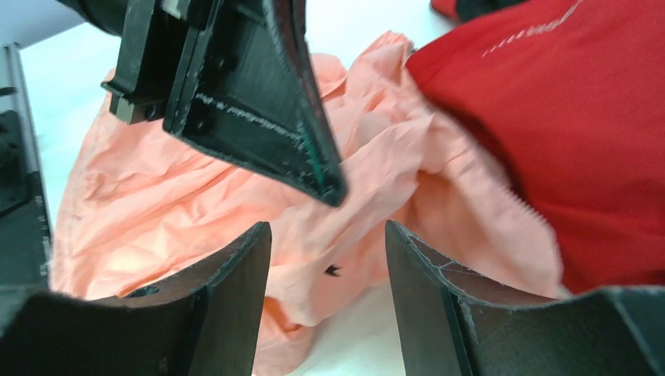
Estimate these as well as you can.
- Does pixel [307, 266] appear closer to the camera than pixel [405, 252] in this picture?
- No.
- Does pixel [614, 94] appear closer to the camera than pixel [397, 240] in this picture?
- No.
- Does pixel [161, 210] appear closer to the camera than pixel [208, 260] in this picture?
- No.
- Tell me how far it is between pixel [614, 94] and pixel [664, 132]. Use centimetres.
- About 4.3 centimeters.
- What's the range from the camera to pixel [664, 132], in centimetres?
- About 20.5 centimeters.
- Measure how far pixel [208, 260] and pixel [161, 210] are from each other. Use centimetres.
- About 32.0 centimeters.
